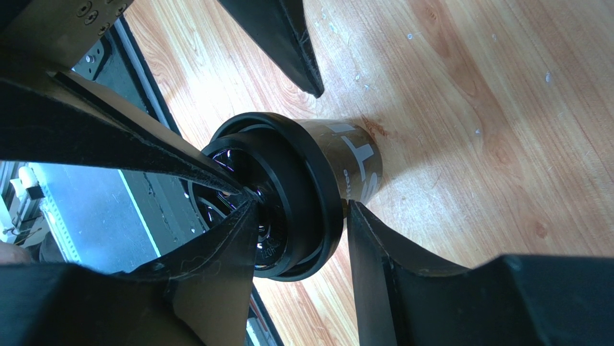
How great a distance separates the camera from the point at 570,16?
144 mm

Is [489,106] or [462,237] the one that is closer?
[489,106]

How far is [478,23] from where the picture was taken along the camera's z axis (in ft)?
0.54

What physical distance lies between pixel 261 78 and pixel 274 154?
0.485ft

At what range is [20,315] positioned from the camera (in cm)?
3.1

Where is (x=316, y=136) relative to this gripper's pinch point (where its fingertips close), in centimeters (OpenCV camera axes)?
(0.7, -3.4, 0.4)

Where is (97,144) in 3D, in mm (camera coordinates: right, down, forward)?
(-53, -7, 79)

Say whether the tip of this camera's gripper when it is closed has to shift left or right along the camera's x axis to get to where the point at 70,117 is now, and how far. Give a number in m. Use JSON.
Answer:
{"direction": "left", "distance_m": 0.053}

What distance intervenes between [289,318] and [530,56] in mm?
289

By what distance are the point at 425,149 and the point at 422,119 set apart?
19 millimetres

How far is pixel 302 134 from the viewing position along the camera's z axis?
136 millimetres

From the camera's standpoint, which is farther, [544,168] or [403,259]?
[544,168]

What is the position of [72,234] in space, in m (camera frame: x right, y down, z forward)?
(-0.487, 0.132, 0.646)

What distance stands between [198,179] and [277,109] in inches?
6.11

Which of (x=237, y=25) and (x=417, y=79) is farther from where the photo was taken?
(x=237, y=25)

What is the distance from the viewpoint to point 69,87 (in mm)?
75

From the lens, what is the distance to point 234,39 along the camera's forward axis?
26.7 centimetres

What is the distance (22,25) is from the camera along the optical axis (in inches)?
3.12

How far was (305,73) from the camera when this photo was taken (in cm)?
12.7

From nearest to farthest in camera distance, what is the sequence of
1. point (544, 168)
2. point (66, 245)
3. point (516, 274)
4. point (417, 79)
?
point (516, 274) < point (544, 168) < point (417, 79) < point (66, 245)

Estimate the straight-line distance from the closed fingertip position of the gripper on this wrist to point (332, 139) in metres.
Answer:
0.04

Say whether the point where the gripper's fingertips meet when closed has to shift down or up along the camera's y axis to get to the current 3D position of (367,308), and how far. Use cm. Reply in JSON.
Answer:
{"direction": "down", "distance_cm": 2.5}

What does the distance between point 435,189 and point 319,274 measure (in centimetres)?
13.0

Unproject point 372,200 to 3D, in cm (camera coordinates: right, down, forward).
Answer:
(5.1, 2.1, 22.7)

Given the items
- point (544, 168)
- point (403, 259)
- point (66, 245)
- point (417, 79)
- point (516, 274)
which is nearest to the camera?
point (516, 274)

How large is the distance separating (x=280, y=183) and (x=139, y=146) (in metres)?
0.06

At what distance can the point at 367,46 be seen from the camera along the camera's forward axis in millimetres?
202
